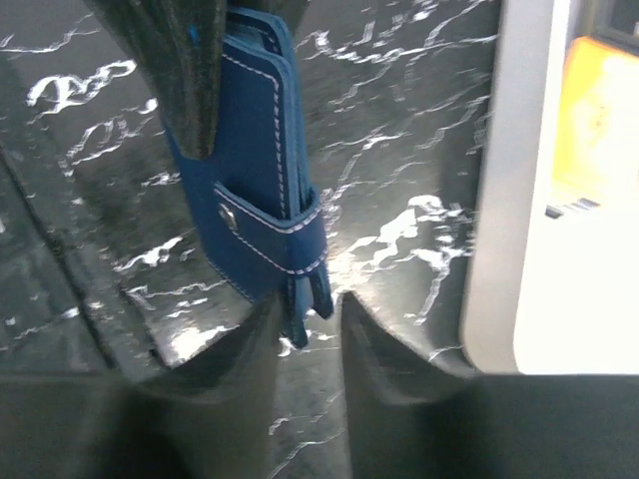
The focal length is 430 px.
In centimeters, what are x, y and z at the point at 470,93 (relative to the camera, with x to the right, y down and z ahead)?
(11.4, -11.0, 32.7)

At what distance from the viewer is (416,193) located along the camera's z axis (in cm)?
31.1

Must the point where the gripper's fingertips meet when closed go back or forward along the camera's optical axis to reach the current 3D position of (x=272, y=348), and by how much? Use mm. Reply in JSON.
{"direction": "back", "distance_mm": 33}

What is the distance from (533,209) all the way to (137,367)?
0.849 feet

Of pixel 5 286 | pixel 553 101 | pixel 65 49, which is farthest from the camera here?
pixel 65 49

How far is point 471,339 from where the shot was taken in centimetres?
27.7

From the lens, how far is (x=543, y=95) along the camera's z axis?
0.249 m

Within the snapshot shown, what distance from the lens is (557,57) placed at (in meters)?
0.248

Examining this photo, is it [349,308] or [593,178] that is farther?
[593,178]

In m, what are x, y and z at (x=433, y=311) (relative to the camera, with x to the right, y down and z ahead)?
(0.079, 0.050, 0.299)

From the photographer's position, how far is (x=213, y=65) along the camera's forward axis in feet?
0.332

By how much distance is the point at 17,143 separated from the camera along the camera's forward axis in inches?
11.44

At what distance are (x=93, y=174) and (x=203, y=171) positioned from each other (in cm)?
19.3

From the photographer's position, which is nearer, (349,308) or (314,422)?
(349,308)

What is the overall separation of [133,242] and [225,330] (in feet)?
0.278

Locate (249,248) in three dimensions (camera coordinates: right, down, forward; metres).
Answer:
(-0.023, 0.003, 0.140)

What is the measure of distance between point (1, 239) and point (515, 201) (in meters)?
0.328

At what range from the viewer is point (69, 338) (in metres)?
0.276

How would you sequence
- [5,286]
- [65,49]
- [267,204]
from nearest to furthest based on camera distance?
1. [267,204]
2. [5,286]
3. [65,49]

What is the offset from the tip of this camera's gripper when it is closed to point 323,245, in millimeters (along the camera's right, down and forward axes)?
(11, -17, -27)

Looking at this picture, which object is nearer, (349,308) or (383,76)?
(349,308)

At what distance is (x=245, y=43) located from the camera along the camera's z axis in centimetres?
9.8

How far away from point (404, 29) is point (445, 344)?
0.772 feet

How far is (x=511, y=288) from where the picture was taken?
240 mm

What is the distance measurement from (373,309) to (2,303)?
24.3 centimetres

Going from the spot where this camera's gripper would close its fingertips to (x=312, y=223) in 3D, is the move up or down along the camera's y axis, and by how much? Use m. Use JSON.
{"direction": "up", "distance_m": 0.023}

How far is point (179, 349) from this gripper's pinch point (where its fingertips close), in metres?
0.162
